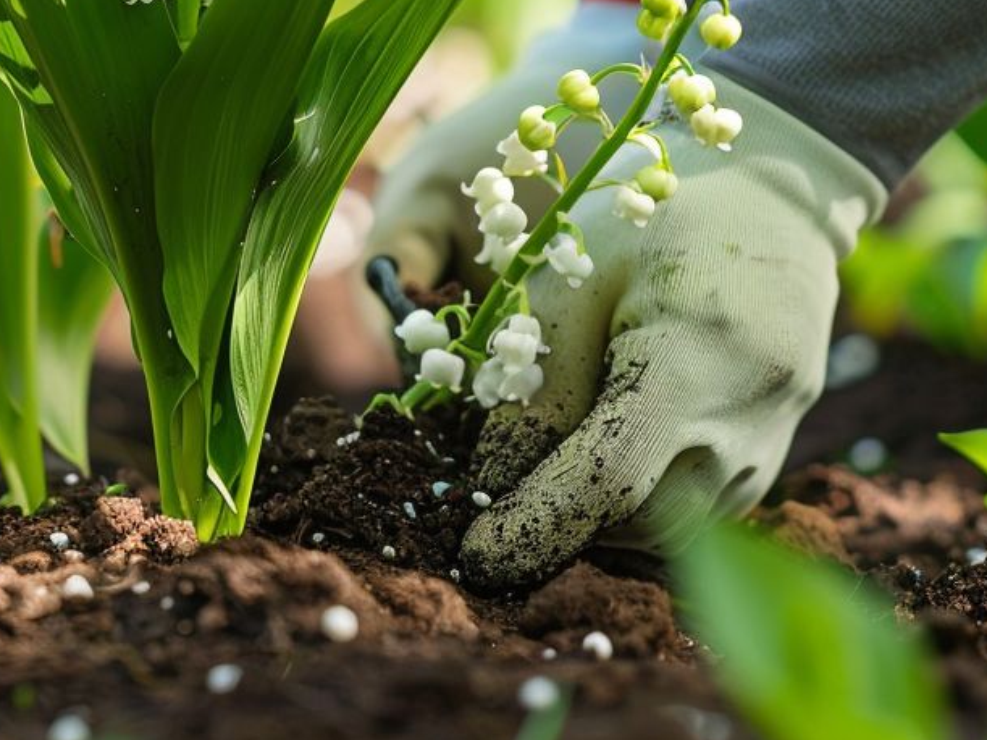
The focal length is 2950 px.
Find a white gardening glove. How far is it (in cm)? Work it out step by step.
Position in the image: (674, 351)
Edges: (511, 587), (821, 136)
Size in the image = √((821 − 511)² + (587 − 136)²) = 547 px
Actual size ≈ 15.4 cm
Depth = focal length × actual size ÷ size in the image = 2950 × 15.4 ÷ 547 = 83.1 cm
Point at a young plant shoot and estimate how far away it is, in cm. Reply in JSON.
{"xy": [532, 154], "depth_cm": 76.9}
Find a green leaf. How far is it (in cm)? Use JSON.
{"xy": [365, 99], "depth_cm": 77.5}
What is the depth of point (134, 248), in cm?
78.6
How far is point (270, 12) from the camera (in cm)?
73.3
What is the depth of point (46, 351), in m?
0.901
